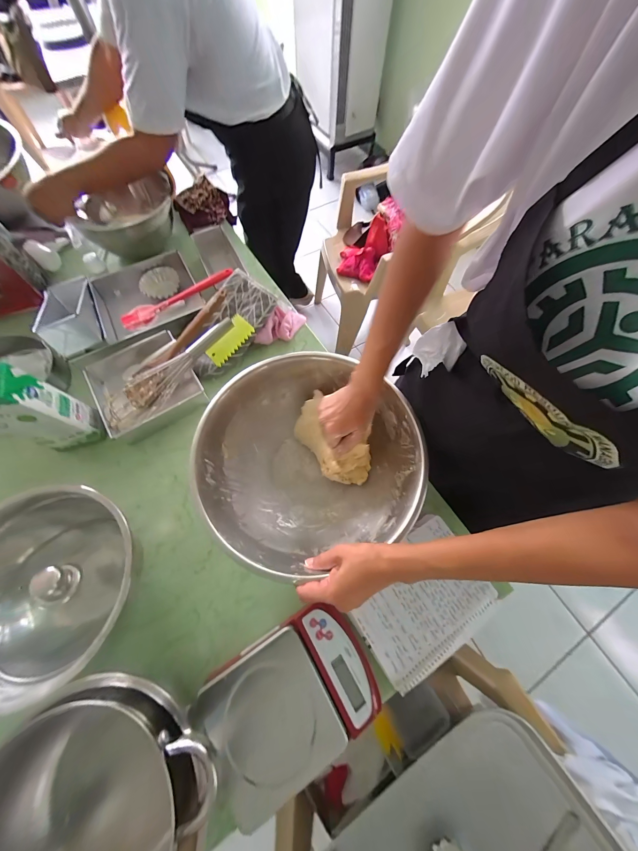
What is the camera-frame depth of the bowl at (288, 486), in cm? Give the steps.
Opposite edges: (191, 467), (428, 467)
Physical size across the view: about 41.5 cm
Size in pixels = 428 - 191 = 237 px
Focal length: about 270 px
Distance from the camera = focal length * physical size / size in pixels = 270 * 41.5 / 237 = 47.3 cm
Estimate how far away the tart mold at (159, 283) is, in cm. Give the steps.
Opposite edges: (138, 283), (179, 283)
Physical size across the view: about 10.2 cm
Size in pixels = 179 - 138 = 41 px
Distance from the camera = focal length * physical size / size in pixels = 270 * 10.2 / 41 = 67.2 cm
